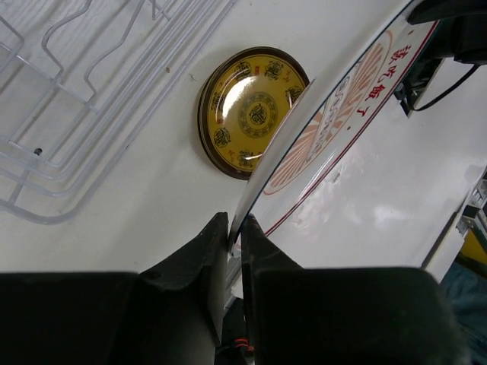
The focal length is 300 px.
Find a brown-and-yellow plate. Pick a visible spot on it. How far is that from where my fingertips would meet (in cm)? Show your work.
Where the fingertips would meet: pixel (233, 219), depth ≈ 14.9 cm
Brown-and-yellow plate: pixel (247, 96), depth ≈ 34.3 cm
Ahead = object depth − fingertip depth = 34.3 − 14.9 = 19.4 cm
Right of the fingertips ≈ 0.8 cm
Down from the fingertips ≈ -12.0 cm
Distance = √(ahead² + right² + down²) = √(19.4² + 0.8² + (-12.0)²) = 22.8 cm
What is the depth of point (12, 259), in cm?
28.5
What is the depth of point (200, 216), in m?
0.38
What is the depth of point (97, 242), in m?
0.32
